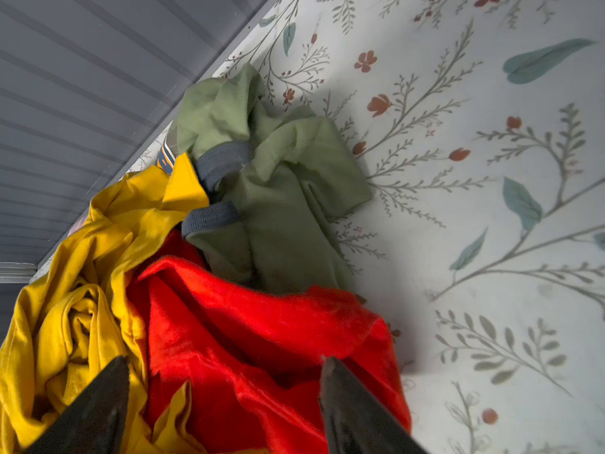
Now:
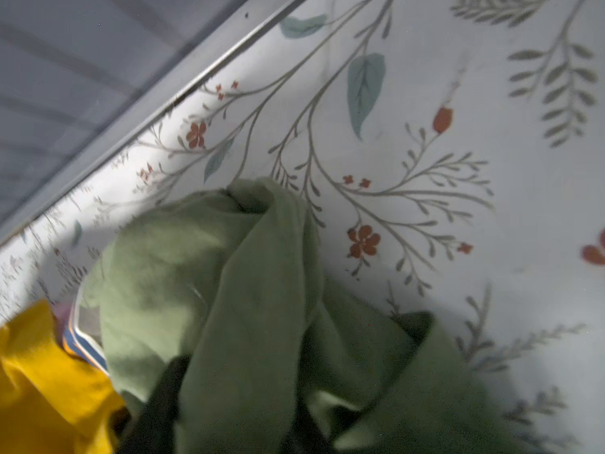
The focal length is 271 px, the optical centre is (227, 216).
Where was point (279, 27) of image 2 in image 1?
[258, 24]
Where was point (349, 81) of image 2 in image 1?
[283, 36]
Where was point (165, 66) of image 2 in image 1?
[210, 61]
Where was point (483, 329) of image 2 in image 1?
[329, 108]
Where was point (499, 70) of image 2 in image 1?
[329, 15]
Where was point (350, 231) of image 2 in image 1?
[284, 94]
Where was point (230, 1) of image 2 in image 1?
[241, 23]
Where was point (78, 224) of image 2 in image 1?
[159, 152]
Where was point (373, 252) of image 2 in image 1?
[293, 98]
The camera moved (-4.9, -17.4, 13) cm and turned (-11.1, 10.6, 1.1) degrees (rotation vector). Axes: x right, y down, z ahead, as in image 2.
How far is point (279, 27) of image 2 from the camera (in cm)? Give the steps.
Match in image 1: (258, 24)
Lens distortion: small, but non-square pixels can throw off triangulation
Depth by eye ~ 14.0 cm
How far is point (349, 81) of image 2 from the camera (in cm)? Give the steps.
Match in image 1: (283, 36)
Lens distortion: small, but non-square pixels can throw off triangulation
Depth by eye ~ 12.2 cm
